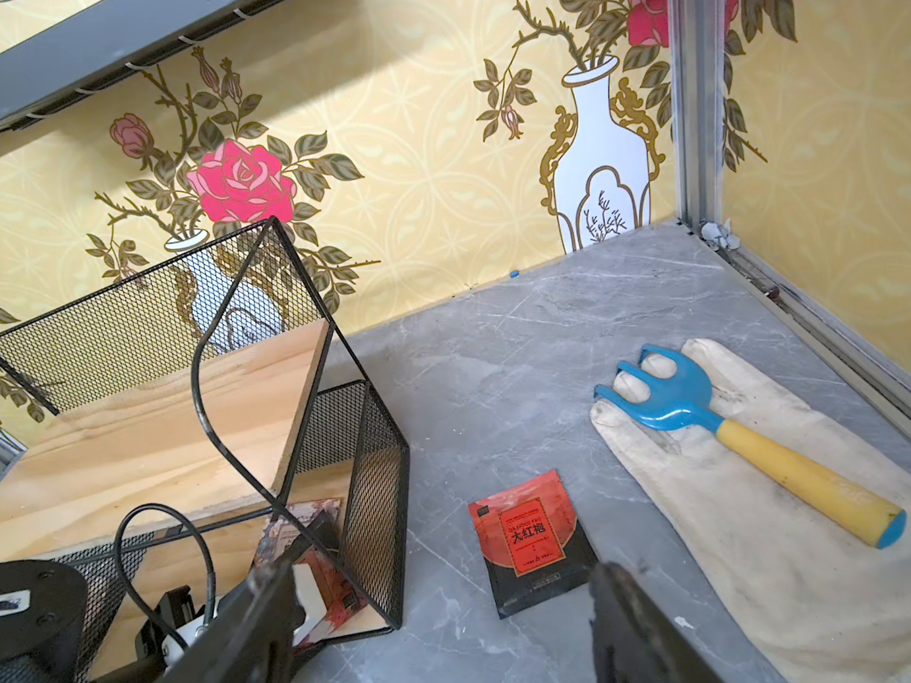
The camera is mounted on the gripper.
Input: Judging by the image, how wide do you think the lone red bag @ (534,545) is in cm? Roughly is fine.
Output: 8
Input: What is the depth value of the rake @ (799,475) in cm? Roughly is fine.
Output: 29
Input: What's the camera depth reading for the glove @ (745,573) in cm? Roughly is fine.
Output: 28
